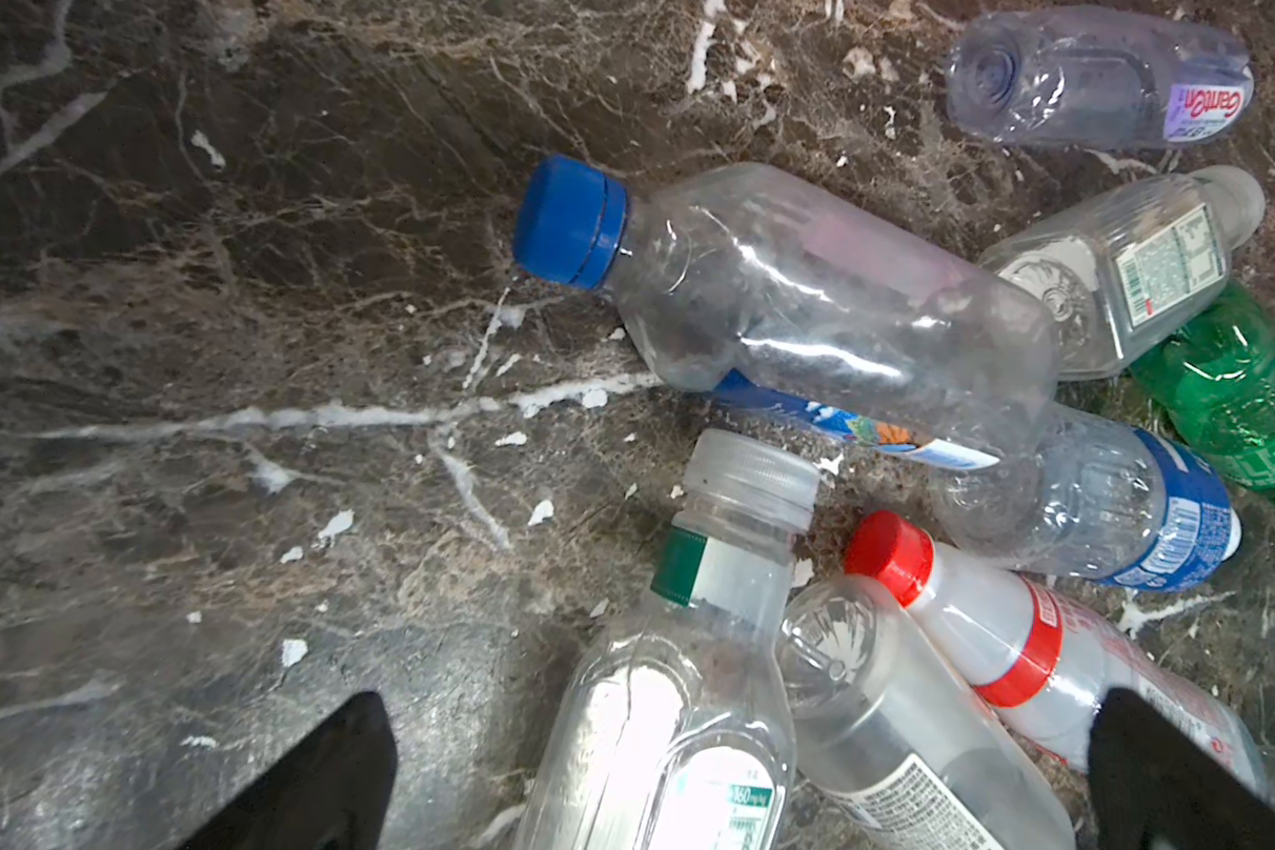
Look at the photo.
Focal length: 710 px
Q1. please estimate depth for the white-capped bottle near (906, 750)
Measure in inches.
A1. Approximately 8.4 in

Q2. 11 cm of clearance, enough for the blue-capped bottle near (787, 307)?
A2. Yep

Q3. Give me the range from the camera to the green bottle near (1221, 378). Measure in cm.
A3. Approximately 32.4 cm

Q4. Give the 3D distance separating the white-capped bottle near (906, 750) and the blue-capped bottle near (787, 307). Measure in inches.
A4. Approximately 5.2 in

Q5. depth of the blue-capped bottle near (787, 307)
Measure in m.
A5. Approximately 0.190 m

